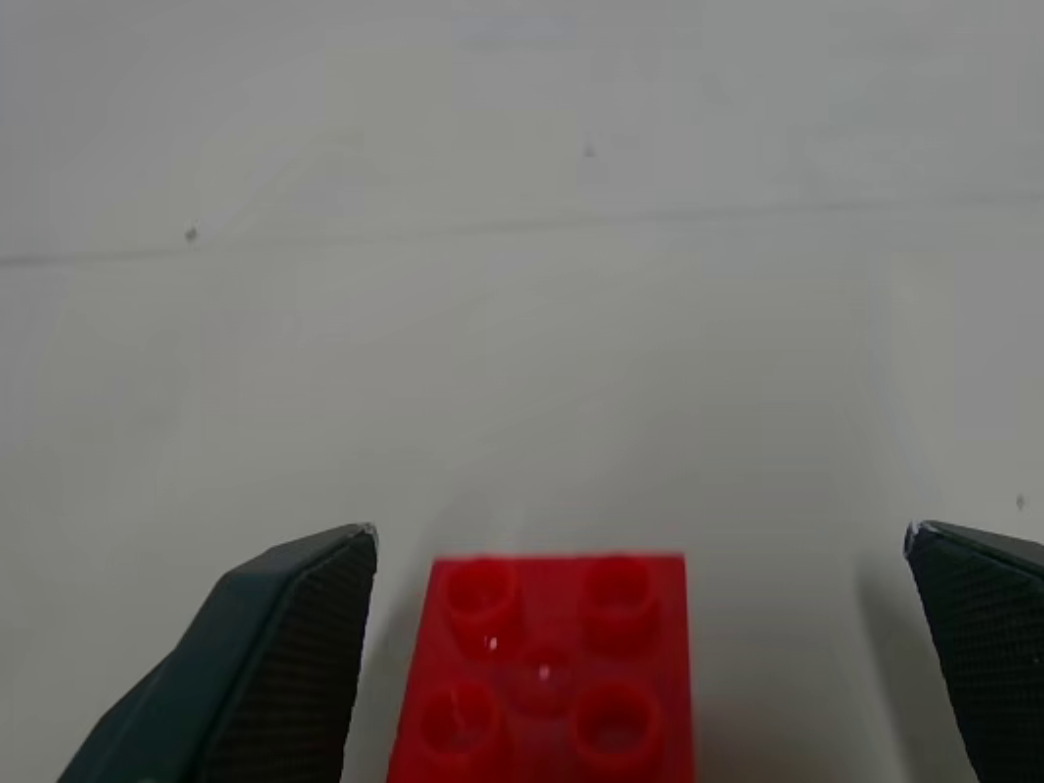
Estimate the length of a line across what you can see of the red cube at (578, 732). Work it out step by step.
True size ≈ 2.9 cm
Edge pixels: (397, 732), (691, 732)
Size in the image = 691 − 397 = 294 px
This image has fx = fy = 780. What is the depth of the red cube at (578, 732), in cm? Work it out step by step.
Distance from the camera = focal length × true size / size in the image = 780 × 2.9 / 294 = 7.7 cm
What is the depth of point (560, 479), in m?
0.14
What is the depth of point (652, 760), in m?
0.07
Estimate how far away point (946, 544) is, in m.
0.09
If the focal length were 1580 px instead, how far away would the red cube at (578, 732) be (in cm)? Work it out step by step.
Distance from the camera = focal length × true size / size in the image = 1580 × 2.9 / 294 = 15.6 cm
